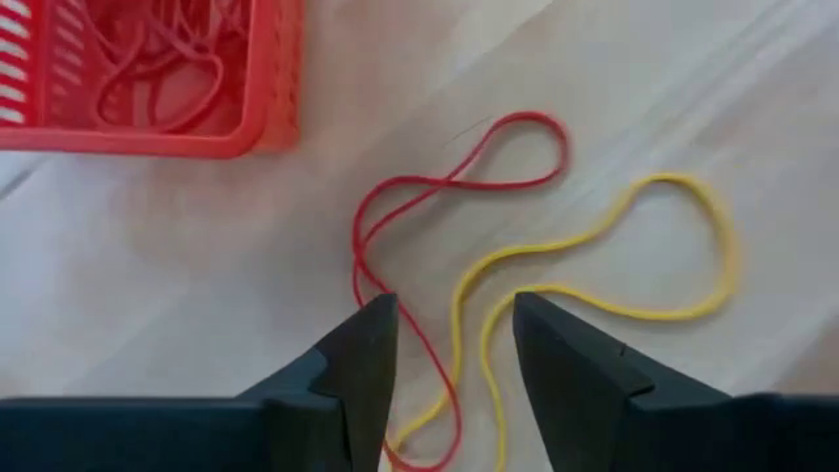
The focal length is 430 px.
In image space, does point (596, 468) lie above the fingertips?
no

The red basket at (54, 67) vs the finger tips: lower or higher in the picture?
higher

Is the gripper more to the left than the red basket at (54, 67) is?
no

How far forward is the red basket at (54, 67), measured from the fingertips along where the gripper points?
5.1 centimeters

